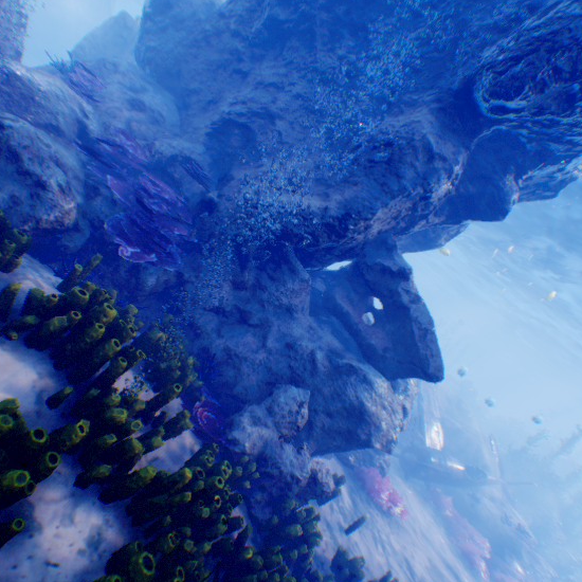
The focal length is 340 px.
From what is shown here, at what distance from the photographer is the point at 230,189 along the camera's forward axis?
761 cm

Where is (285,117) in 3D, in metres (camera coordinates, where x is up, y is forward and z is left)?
(4.15, 8.12, 0.14)

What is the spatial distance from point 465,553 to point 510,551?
4.08m

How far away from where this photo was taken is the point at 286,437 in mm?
6524

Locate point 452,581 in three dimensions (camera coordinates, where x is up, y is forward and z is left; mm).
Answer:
(-8029, 9413, -4459)

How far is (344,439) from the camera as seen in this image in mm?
7103

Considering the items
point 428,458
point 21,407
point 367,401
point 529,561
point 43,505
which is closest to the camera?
point 43,505

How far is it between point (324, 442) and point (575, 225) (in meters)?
16.7

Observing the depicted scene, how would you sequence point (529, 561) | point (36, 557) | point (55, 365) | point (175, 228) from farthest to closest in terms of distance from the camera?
point (529, 561) → point (175, 228) → point (55, 365) → point (36, 557)

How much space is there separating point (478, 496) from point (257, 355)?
1517cm

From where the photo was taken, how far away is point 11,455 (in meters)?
2.67

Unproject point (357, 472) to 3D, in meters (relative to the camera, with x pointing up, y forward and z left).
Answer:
(-5.24, 9.81, -1.91)

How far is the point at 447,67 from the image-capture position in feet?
22.4

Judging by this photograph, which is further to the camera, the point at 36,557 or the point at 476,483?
the point at 476,483

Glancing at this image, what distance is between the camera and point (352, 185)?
6822mm

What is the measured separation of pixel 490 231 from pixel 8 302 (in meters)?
26.9

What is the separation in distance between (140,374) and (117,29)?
16.5m

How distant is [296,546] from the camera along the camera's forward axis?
5239 mm

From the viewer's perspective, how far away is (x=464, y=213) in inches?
319

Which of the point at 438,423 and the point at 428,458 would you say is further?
the point at 438,423

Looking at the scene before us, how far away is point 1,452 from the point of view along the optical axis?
99.6 inches

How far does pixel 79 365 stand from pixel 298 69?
8117 millimetres

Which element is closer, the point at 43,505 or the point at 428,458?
the point at 43,505
